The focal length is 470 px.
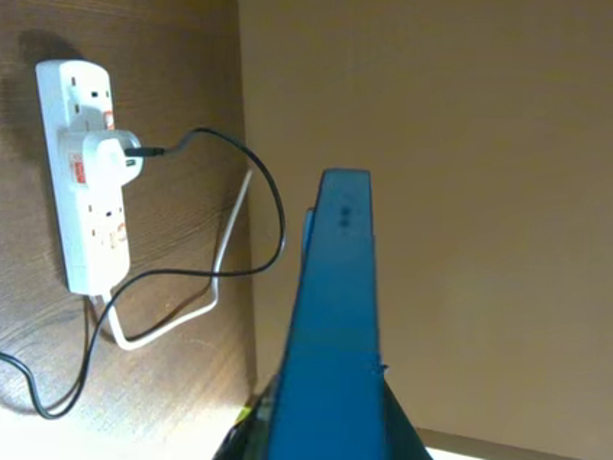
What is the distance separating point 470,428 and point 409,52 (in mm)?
655

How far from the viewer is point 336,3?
2.250 ft

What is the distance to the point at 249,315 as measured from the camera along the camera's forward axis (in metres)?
0.892

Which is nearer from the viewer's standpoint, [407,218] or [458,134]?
[458,134]

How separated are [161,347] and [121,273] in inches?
6.44

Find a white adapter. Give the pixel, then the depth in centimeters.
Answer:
[107, 154], 39.2 centimeters

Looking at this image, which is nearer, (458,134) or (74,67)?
(74,67)

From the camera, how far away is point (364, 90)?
711 millimetres

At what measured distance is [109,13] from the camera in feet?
1.533

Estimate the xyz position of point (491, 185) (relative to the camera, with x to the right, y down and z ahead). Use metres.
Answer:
(0.280, -0.068, 0.691)

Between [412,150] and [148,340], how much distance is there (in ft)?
1.489

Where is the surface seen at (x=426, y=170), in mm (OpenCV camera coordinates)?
(187, -92, 716)

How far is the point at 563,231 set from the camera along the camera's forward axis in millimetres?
678

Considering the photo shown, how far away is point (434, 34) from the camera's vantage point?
65.4 centimetres

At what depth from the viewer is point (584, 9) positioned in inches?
22.98

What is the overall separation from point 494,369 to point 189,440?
0.500m

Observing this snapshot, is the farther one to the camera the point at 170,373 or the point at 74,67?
the point at 170,373

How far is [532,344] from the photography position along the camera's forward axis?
74.7cm
